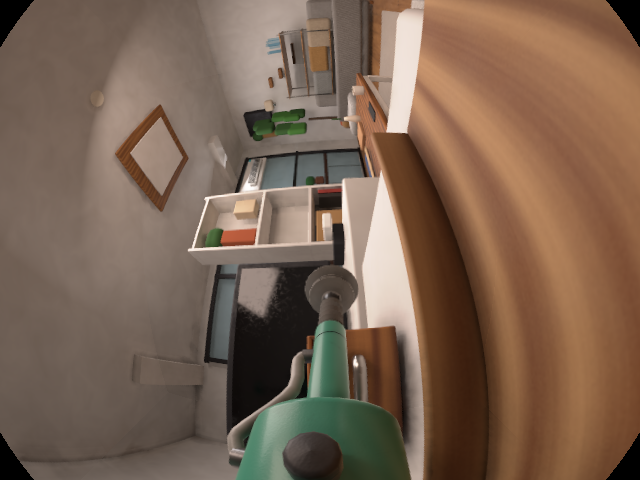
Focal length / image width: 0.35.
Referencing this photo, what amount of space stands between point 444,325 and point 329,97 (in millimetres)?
4470

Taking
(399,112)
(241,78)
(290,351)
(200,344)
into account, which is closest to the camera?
(399,112)

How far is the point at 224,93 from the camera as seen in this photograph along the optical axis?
12.840 feet

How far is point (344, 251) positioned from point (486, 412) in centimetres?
128.3

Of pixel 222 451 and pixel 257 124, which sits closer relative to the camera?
pixel 222 451

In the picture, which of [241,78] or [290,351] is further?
[241,78]

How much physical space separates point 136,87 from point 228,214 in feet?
6.706

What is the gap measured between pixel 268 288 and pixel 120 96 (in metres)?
2.597

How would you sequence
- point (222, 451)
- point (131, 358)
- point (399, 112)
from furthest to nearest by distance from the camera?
point (222, 451) → point (131, 358) → point (399, 112)

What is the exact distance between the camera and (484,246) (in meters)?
0.084

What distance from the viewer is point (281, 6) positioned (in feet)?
7.939

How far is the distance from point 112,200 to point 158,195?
69.3 centimetres

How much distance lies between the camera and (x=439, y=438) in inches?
2.42

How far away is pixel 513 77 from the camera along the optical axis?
0.044 metres

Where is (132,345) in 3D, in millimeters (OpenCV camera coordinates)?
(-1984, 1116, 1608)

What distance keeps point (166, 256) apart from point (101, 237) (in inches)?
42.04

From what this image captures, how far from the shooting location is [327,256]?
1996 mm

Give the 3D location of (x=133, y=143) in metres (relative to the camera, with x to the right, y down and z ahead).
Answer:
(-2.021, -1.046, 1.686)

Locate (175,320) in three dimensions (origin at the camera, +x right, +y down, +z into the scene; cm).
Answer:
(-194.2, 108.2, 246.0)

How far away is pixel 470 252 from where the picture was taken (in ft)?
0.317

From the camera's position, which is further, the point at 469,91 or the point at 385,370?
the point at 385,370

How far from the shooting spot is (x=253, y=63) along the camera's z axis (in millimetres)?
3414

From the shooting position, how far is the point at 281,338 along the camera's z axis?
112.3 centimetres
